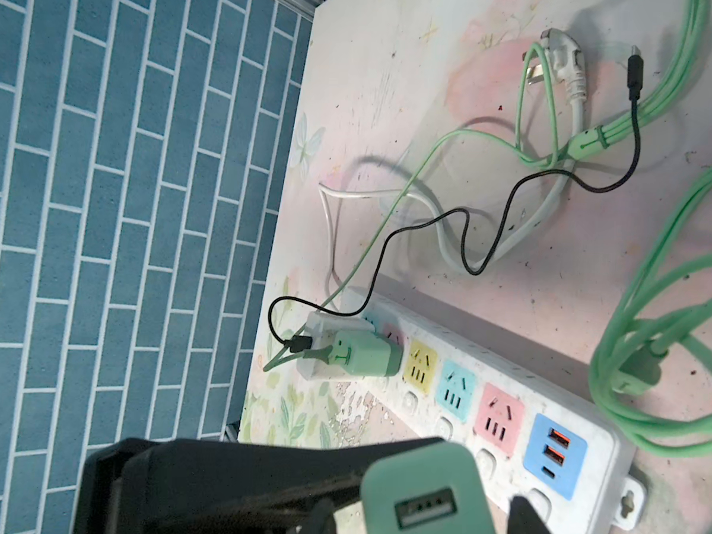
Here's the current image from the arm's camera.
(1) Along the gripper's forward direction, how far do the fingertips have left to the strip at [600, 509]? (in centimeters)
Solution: Approx. 7.8 centimeters.
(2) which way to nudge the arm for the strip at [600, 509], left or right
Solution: right
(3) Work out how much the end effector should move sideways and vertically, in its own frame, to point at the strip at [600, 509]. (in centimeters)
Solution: 9.9 centimeters right, 10.5 centimeters down.
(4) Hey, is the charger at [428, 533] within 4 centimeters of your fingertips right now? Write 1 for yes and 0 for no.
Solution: 1
